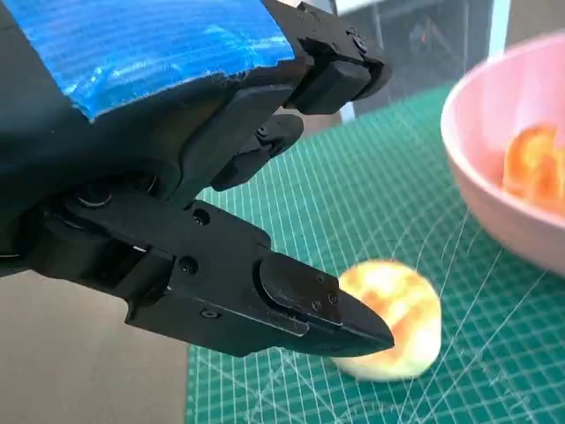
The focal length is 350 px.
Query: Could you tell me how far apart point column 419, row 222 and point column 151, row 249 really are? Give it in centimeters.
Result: Point column 151, row 249 lies at a distance from point column 419, row 222 of about 27.0 cm.
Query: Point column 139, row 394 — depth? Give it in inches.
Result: The camera is separated from point column 139, row 394 by 10.9 in.
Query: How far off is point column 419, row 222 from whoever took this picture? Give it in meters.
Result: In camera coordinates, point column 419, row 222 has a depth of 0.300 m.
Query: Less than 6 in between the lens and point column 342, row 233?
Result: No.
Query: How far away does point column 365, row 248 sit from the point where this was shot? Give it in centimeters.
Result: Point column 365, row 248 appears at a camera distance of 30.0 cm.
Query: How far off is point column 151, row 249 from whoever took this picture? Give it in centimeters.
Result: Relative to the camera, point column 151, row 249 sits at a depth of 7.5 cm.
